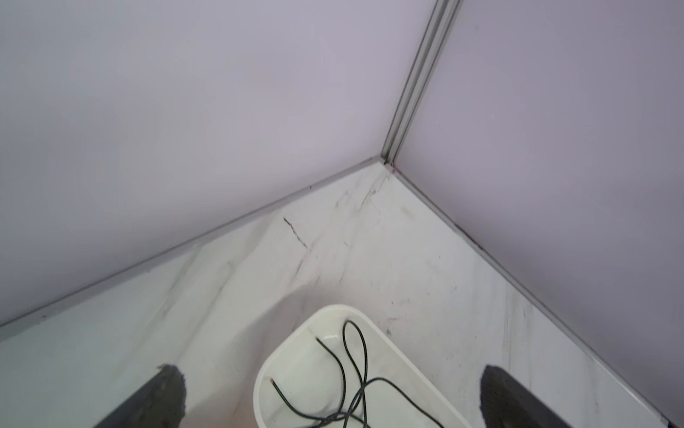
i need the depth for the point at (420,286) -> 50.3cm.
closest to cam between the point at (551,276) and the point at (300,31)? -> The point at (300,31).
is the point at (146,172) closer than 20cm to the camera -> No.
